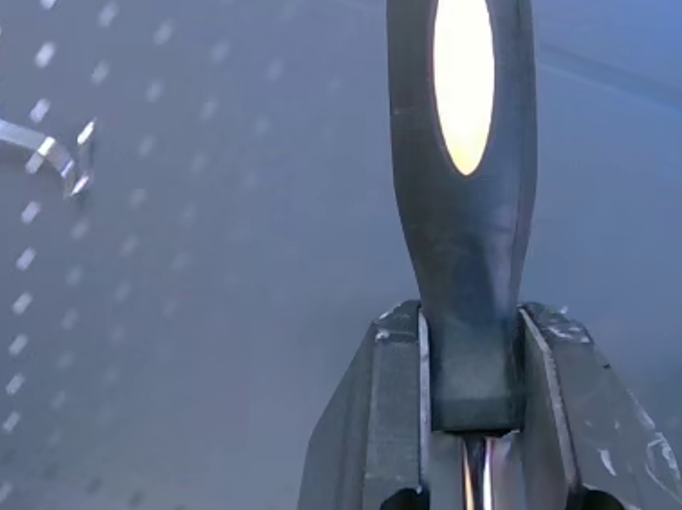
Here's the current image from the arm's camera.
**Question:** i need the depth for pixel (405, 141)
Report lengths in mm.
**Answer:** about 114 millimetres

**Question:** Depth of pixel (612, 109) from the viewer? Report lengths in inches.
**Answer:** about 11.0 inches

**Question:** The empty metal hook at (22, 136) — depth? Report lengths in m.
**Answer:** about 0.332 metres

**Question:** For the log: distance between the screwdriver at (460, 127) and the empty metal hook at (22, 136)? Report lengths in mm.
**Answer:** about 275 millimetres

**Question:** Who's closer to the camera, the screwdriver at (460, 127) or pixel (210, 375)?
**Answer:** the screwdriver at (460, 127)

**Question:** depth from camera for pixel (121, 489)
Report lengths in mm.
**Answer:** about 390 millimetres

